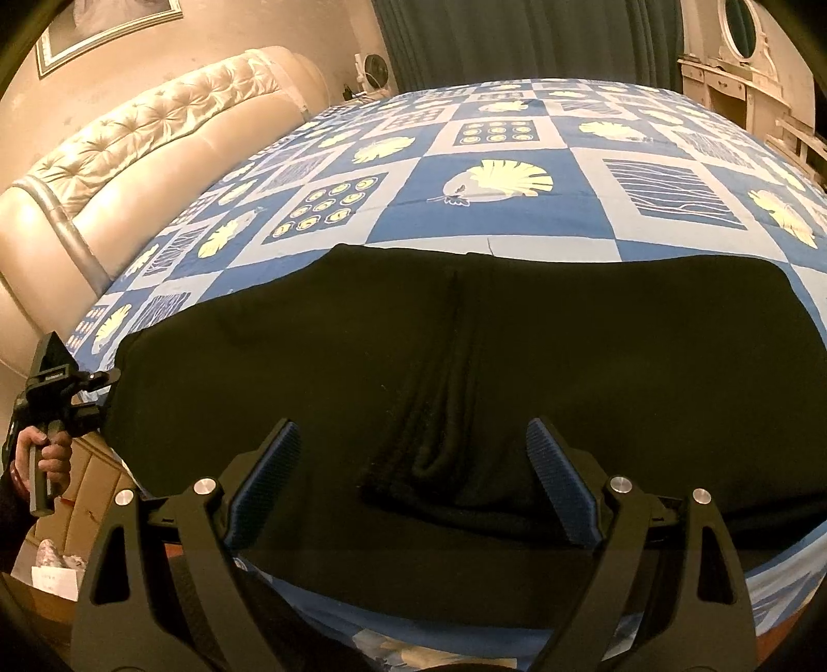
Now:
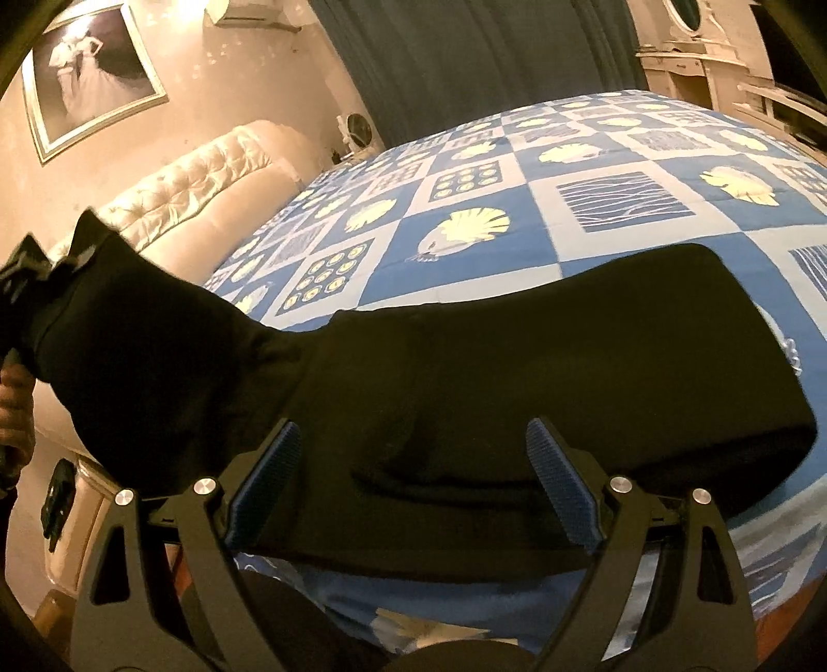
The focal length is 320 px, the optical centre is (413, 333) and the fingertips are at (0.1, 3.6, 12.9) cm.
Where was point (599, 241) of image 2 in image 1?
[656, 228]
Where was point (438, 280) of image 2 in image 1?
[469, 228]
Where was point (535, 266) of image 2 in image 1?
[587, 237]
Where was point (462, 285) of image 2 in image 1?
[501, 239]
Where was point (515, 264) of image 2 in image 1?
[563, 230]
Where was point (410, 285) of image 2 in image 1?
[435, 228]
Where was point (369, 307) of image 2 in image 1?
[381, 245]
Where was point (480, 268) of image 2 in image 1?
[521, 225]
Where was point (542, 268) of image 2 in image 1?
[596, 240]
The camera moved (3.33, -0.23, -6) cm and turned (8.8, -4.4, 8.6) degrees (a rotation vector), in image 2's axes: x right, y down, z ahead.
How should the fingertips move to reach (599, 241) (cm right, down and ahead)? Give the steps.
Same point in image 1: (656, 228)
Lens distortion: too large to triangulate
Estimated depth ≈ 26.9 cm
Right of the camera ≈ 18.5 cm
Down from the camera ≈ -9.1 cm
From the fingertips = (right, down, depth) - fingertips = (18.5, -9.1, 26.9) - (0.1, 3.6, 12.9) = (18.4, -12.7, 14.0) cm
If I closed now, would that point be between the fingertips? no
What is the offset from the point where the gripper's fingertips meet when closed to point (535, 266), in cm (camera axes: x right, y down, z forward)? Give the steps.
Same point in image 1: (587, 237)
Lens distortion: too large to triangulate
Estimated depth ≈ 28.3 cm
Right of the camera ≈ 11.5 cm
Down from the camera ≈ -6.3 cm
From the fingertips = (right, down, depth) - fingertips = (11.5, -6.3, 28.3) - (0.1, 3.6, 12.9) = (11.4, -9.9, 15.4) cm
If I closed now, would that point be between the fingertips? no
